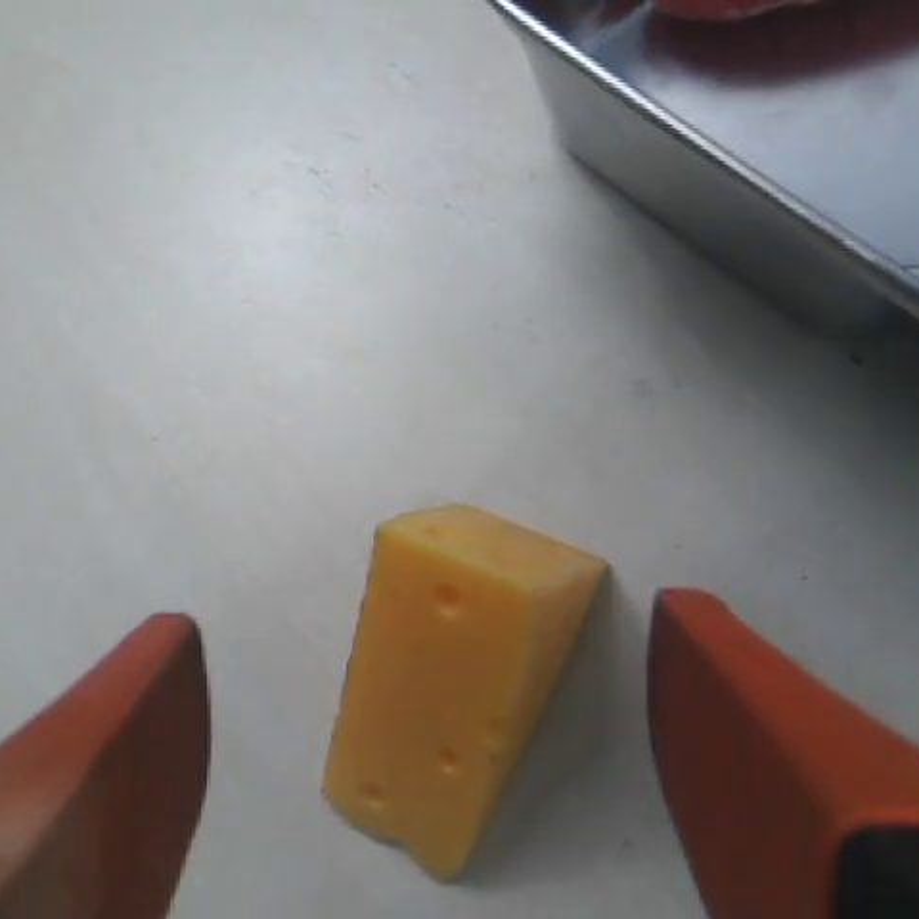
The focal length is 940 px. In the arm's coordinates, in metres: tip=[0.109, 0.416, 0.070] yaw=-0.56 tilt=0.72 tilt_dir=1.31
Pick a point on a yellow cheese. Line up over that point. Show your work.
Yellow cheese: pixel (454, 709)
Going straight down, the gripper lands at: (485, 697)
Error right in the picture ≈ -0.006 m
Error up in the picture ≈ -0.001 m
Picture right, in the arm's axes = (cos(yaw), sin(yaw)) = (cos(-0.56), sin(-0.56)) = (0.847, -0.531)
Picture up, in the arm's axes = (-sin(yaw), cos(yaw)) = (0.531, 0.847)
Move = error right × picture right + error up × picture up = -0.006 × (0.847, -0.531) + (-0.001) × (0.531, 0.847) = (-0.006, 0.002) m
New position = tip + move = (0.109, 0.416) + (-0.006, 0.002) = (0.103, 0.418) m
Length of the move = √((-0.006)² + 0.002²) = 0.006 m
Already lined up (within 0.02 m)? 0.006 < 0.02, so yes
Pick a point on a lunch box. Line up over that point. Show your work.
Lunch box: pixel (732, 182)
Going straight down, the gripper lands at: (485, 697)
Error right in the picture ≈ 0.045 m
Error up in the picture ≈ 0.083 m
Picture right, in the arm's axes = (cos(yaw), sin(yaw)) = (cos(-0.56), sin(-0.56)) = (0.847, -0.531)
Picture up, in the arm's axes = (-sin(yaw), cos(yaw)) = (0.531, 0.847)
Move = error right × picture right + error up × picture up = 0.045 × (0.847, -0.531) + 0.083 × (0.531, 0.847) = (0.082, 0.046) m
New position = tip + move = (0.109, 0.416) + (0.082, 0.046) = (0.191, 0.462) m
Length of the move = √(0.082² + 0.046²) = 0.094 m
Already lined up (within 0.02 m)? 0.094 ≥ 0.02, so no
